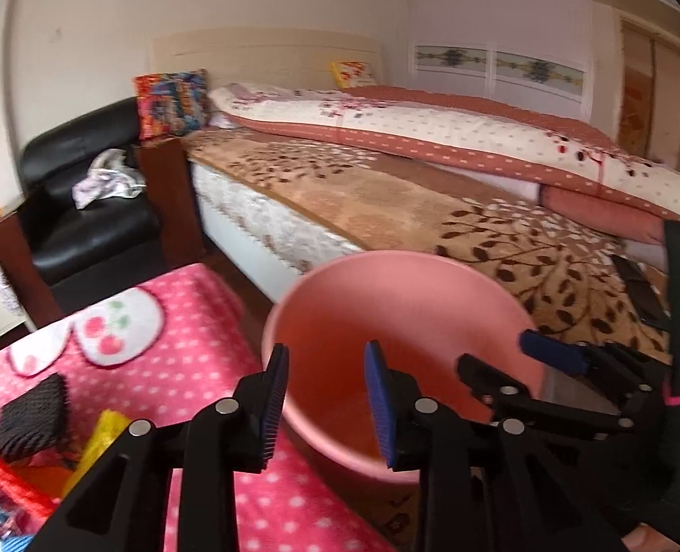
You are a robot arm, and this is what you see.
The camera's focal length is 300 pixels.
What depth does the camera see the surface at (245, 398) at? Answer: Maybe 3.3 in.
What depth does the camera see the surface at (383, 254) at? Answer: Maybe 11.7 in.
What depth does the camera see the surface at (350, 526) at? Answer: Maybe 4.9 in.
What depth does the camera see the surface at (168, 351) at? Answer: Maybe 9.1 in.
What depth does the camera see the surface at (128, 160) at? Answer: Maybe 41.3 in.
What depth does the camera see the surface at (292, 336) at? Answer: Maybe 9.3 in.
